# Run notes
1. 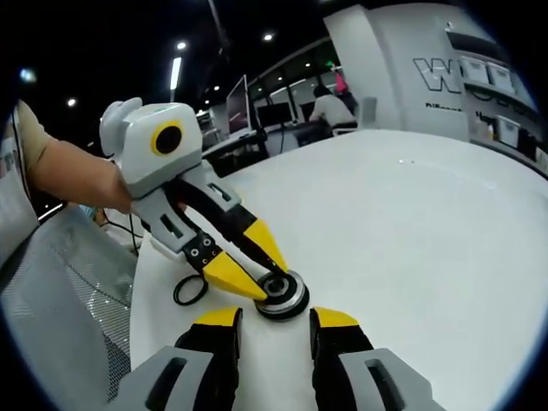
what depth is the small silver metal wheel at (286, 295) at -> ~121 millimeters.
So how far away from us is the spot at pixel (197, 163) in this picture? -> ~164 millimeters.
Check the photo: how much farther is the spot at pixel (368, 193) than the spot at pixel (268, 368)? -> ~173 millimeters.
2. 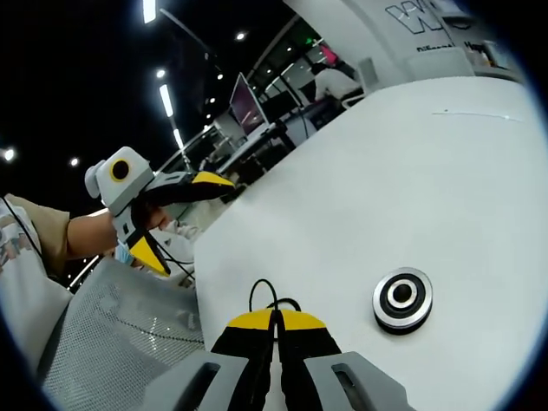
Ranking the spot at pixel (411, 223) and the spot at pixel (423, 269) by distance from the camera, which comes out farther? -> The spot at pixel (411, 223).
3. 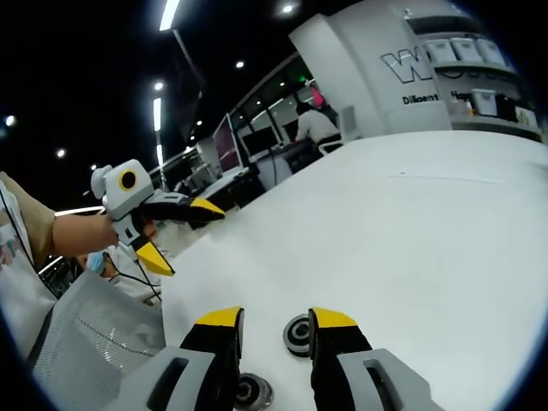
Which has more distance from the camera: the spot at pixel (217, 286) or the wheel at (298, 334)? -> The spot at pixel (217, 286).
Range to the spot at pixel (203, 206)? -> ~218 millimeters.
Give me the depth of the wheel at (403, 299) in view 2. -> ~79 millimeters.
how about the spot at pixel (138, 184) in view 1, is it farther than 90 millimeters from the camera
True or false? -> True.
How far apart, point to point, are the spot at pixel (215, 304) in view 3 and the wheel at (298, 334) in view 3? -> ~164 millimeters.
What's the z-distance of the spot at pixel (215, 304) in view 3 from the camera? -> ~247 millimeters.
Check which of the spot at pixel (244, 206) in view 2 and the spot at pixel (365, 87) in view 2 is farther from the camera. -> The spot at pixel (365, 87) in view 2.
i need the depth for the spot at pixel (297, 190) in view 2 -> ~338 millimeters.
